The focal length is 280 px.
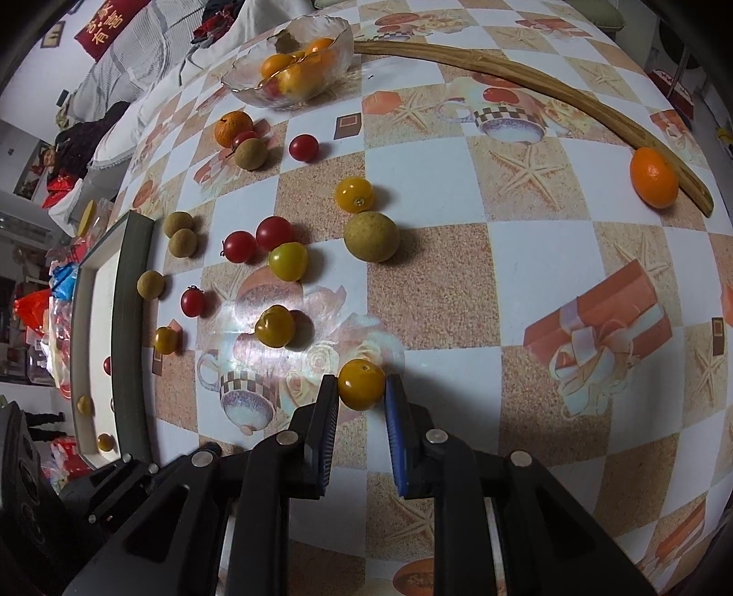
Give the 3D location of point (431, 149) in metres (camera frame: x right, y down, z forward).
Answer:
(0.044, -0.100, 0.147)

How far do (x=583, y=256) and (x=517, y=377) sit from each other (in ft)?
0.24

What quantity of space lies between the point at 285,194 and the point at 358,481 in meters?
0.18

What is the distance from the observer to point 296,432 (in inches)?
3.19

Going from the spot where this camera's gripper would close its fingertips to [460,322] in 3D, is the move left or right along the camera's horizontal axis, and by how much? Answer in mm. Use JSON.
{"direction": "right", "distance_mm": 47}

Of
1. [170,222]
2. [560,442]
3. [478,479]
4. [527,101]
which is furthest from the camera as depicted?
[170,222]

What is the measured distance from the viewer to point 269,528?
0.04 m

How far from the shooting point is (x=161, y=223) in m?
0.23

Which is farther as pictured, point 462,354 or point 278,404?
point 278,404

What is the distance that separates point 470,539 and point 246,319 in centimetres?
16.5

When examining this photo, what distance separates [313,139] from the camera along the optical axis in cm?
16.2

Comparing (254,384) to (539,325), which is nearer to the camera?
(539,325)

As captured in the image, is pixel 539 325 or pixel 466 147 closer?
pixel 539 325

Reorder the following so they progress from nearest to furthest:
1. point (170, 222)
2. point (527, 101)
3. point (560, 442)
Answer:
point (560, 442) → point (527, 101) → point (170, 222)

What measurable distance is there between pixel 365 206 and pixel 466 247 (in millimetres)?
58

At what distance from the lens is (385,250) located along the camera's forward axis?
0.13 meters

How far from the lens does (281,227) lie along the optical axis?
0.15 meters

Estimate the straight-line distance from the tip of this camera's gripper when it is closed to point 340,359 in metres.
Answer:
0.02

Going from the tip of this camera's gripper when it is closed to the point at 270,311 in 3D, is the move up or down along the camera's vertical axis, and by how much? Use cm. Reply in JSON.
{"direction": "up", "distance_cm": 3.8}

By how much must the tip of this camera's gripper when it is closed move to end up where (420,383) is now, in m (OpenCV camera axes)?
(0.028, -0.003, 0.000)

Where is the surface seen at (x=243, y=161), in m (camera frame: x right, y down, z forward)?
(-0.087, -0.114, 0.176)

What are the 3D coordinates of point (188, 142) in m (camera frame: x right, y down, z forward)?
(-0.211, -0.210, 0.251)

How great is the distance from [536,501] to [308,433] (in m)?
0.07

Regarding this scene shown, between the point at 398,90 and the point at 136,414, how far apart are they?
35.6cm

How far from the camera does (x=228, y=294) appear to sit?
17.8 cm

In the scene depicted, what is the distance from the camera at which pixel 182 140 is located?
0.26m

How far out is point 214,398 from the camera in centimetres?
16.9
